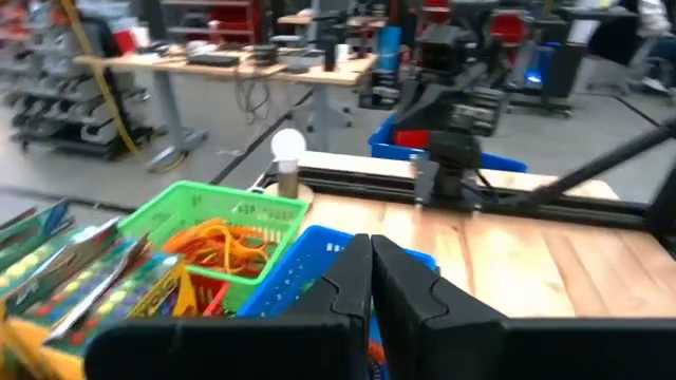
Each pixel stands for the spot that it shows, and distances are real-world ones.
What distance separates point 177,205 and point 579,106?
4534mm

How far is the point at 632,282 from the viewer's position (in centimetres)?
50.8

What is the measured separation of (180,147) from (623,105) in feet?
15.082

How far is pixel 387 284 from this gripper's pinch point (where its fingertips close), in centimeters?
3.0

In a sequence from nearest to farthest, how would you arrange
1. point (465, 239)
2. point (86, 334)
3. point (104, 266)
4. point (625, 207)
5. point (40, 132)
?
1. point (86, 334)
2. point (104, 266)
3. point (465, 239)
4. point (625, 207)
5. point (40, 132)

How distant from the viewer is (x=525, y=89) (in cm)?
367.6

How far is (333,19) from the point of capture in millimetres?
2486

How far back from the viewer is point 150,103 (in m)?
3.313

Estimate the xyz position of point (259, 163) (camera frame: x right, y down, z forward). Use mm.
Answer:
(-621, -230, 2609)

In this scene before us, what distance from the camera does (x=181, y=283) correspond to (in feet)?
0.708

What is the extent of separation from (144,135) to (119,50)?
0.856 meters

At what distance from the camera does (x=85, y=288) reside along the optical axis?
0.613 ft

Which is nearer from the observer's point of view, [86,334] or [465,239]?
[86,334]

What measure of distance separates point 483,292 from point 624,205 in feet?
1.284

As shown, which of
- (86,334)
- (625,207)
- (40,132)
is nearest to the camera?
(86,334)

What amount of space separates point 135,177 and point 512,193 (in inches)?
99.02

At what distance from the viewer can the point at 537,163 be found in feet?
8.794

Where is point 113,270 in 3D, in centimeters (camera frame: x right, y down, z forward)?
(-13.2, 4.5, 19.7)

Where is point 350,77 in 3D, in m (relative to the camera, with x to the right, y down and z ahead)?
(0.048, -0.598, 1.765)

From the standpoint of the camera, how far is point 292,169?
61.8 centimetres

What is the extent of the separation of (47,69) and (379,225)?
275.2 cm

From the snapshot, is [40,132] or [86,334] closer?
[86,334]

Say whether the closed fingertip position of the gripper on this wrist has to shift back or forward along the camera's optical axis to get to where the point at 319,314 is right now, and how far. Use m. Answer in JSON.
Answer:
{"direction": "back", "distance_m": 0.050}

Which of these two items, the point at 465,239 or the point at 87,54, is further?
the point at 87,54

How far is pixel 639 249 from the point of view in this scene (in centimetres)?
57.0

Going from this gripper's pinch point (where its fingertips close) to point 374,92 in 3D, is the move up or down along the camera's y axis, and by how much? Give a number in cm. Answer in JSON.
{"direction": "up", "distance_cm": 16.4}

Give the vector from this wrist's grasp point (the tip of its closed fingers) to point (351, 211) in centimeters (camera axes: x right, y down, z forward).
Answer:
(1.0, 1.6, 55.1)
